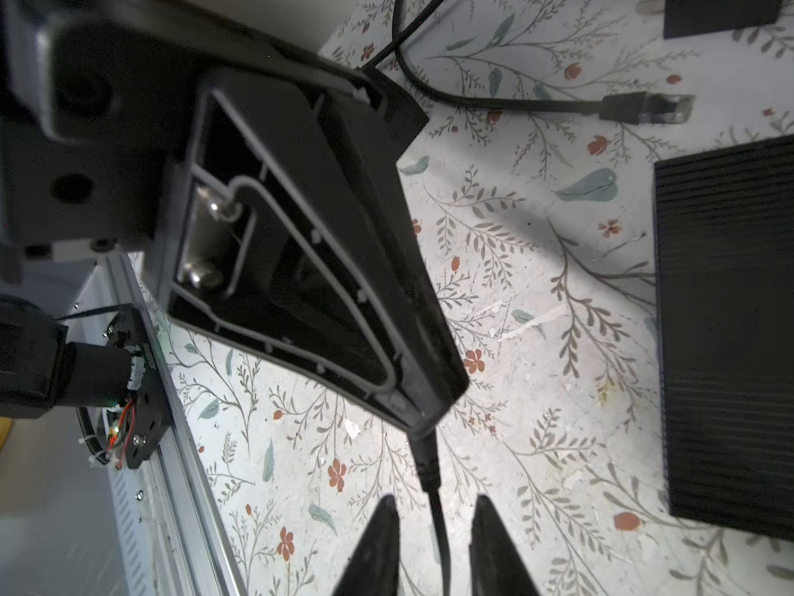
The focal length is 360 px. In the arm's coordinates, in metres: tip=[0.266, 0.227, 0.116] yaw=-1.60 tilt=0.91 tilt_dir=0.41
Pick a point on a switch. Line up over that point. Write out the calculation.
Switch: at (788, 341)
Where the gripper would land: (532, 477)
Offset right in the picture ≈ 0.104 m
Offset up in the picture ≈ 0.048 m
Picture right, in the arm's axes = (cos(yaw), sin(yaw)) = (cos(-1.60), sin(-1.60)) = (-0.029, -1.000)
Picture up, in the arm's axes = (-sin(yaw), cos(yaw)) = (1.000, -0.029)
Move = offset right * picture right + offset up * picture up = 0.104 * (-0.029, -1.000) + 0.048 * (1.000, -0.029) = (0.045, -0.105) m
Goal = tip + move = (0.266, 0.227) + (0.045, -0.105) = (0.311, 0.122) m
Distance to move = sqrt(0.045^2 + (-0.105)^2) = 0.114 m
Lined up to begin with (within 0.02 m)? 0.114 >= 0.02, so no
